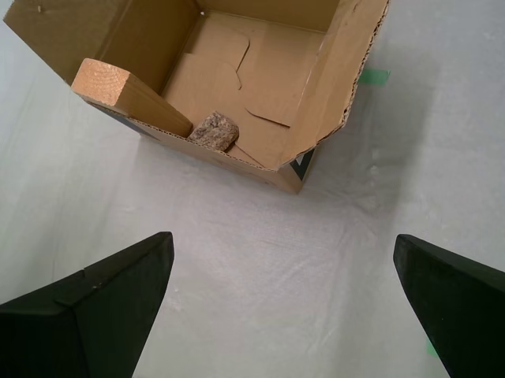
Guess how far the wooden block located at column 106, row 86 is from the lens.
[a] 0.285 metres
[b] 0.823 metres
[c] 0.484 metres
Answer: [a]
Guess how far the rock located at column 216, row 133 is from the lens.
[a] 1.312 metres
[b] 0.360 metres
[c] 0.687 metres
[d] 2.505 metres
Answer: [b]
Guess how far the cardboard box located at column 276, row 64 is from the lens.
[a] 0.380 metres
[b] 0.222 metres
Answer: [a]
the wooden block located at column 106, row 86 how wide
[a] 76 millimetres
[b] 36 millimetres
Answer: [b]
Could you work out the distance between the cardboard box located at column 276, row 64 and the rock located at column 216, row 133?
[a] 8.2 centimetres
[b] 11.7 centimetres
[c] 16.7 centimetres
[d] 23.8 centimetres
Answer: [b]
